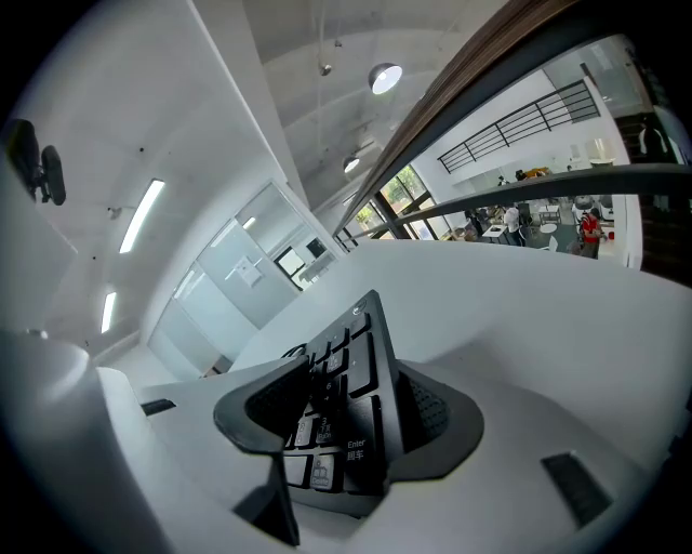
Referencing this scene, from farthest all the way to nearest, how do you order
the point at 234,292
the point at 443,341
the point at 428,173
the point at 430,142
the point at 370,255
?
the point at 428,173 > the point at 234,292 > the point at 370,255 > the point at 430,142 > the point at 443,341

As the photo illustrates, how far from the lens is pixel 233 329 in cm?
262.7

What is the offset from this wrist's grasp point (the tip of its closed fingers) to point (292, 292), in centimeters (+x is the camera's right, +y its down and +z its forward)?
(-91.4, 18.7, 259.7)

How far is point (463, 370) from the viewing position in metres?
0.094

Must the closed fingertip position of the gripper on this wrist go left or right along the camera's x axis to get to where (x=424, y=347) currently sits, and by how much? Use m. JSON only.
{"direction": "right", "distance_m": 0.078}

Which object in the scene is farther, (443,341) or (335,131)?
(335,131)

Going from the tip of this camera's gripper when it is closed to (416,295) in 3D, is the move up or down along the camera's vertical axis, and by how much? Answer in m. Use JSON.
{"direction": "up", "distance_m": 0.030}

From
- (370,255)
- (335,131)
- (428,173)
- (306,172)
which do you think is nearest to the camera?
(370,255)

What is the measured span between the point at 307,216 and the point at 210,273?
6.521ft

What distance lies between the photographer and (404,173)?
18.034 ft

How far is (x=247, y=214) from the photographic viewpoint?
2417mm

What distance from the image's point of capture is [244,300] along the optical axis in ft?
8.447

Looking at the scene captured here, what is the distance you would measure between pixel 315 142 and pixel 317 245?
8.637 feet

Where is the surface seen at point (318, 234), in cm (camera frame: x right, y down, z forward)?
(-45.4, -71.6, 256.8)

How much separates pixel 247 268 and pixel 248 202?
108.4 cm

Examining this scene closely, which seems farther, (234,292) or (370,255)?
(234,292)

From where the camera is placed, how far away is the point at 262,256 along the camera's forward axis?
2513mm

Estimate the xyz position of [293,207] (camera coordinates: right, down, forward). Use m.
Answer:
(-0.859, -1.158, 2.459)

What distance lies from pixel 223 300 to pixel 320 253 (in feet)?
8.343

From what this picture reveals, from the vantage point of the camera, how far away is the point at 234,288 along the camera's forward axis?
2.509 metres

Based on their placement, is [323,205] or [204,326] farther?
[323,205]

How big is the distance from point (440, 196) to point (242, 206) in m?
6.479

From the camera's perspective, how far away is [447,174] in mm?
5223

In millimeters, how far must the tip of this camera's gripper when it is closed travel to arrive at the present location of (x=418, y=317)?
109

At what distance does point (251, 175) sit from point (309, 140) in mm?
1949

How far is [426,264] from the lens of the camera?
9.61 inches

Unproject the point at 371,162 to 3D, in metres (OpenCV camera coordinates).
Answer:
(0.818, -3.818, 4.706)
